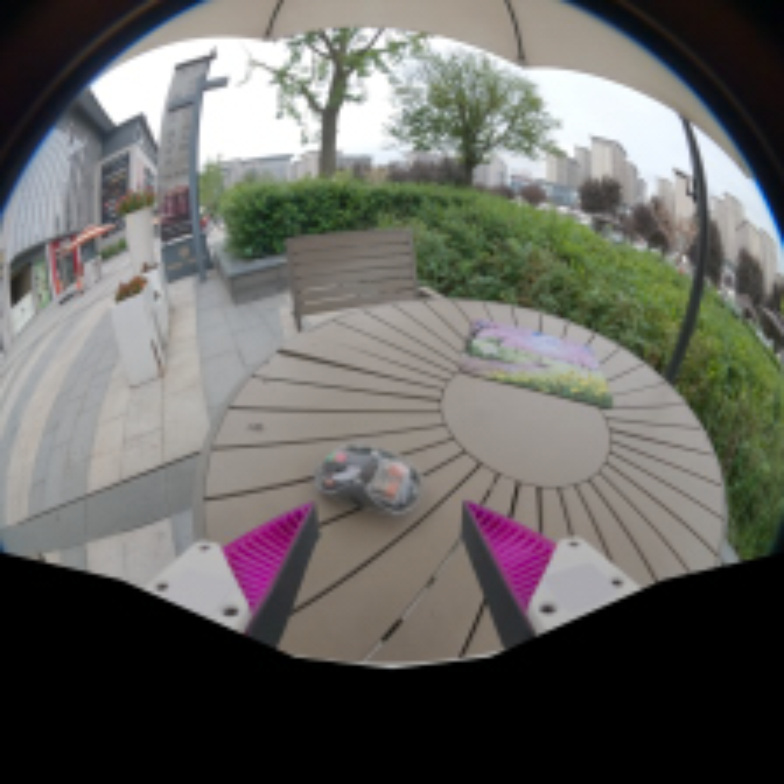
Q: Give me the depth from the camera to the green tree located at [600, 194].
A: 143.2 in.
